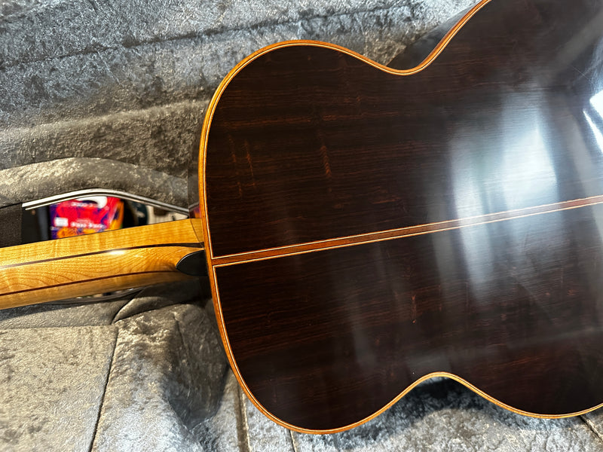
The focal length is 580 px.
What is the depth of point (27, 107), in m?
0.559
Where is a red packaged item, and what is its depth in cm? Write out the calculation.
Pixel: (85, 216)
Edges: (50, 222), (123, 209)
Size in pixels = √((123 - 50)² + (222 - 209)²) = 74 px
Real size ≈ 7.2 cm
Depth = focal length · real size / size in pixels = 580 · 7.2 / 74 = 56.4 cm
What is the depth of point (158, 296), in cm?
58.5
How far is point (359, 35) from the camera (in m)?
0.578
